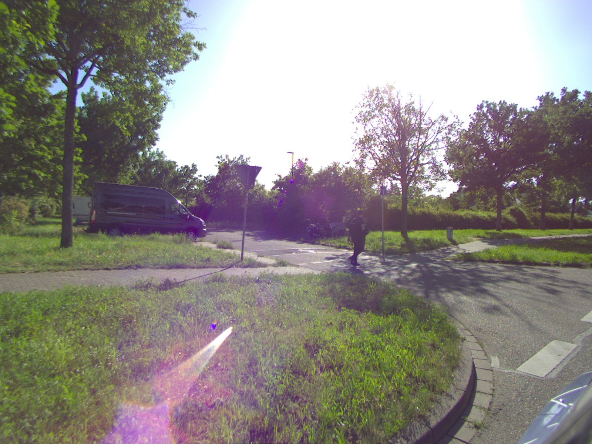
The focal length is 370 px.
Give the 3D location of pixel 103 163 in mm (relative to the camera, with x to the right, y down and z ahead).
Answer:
(-16123, -4698, 29577)

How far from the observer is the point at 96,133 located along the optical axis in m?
27.8

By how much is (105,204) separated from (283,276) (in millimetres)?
12382

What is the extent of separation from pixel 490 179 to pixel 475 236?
622 cm

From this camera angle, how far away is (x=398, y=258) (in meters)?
13.9

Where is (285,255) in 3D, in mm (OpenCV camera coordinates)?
(-430, 1276, 14440)

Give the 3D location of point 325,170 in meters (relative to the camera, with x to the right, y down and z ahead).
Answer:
(2.59, -4.42, 32.80)

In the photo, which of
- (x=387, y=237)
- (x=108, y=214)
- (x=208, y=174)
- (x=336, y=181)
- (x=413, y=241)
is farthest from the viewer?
(x=208, y=174)

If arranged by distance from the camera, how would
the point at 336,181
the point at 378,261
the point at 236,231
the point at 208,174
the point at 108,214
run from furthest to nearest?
the point at 208,174 > the point at 336,181 > the point at 236,231 > the point at 108,214 > the point at 378,261

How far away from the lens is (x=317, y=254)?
15.0 meters

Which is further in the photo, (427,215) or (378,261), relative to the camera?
(427,215)

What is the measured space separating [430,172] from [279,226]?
15283 mm

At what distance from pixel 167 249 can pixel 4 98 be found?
25.2 feet

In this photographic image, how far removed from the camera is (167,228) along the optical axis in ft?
60.2

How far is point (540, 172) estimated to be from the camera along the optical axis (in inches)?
1317

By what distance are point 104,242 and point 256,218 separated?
2979cm

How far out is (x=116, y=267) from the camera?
786 cm

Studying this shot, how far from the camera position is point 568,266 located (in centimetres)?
1276

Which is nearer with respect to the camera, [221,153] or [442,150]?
[442,150]

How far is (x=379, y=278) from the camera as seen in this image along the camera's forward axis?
940cm

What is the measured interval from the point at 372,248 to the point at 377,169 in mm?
6921

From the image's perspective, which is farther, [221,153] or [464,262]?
[221,153]

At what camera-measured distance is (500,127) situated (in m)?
30.8
